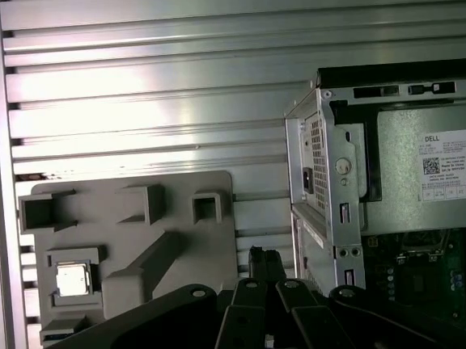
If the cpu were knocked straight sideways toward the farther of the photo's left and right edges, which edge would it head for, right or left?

Right.

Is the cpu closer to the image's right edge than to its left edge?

No.

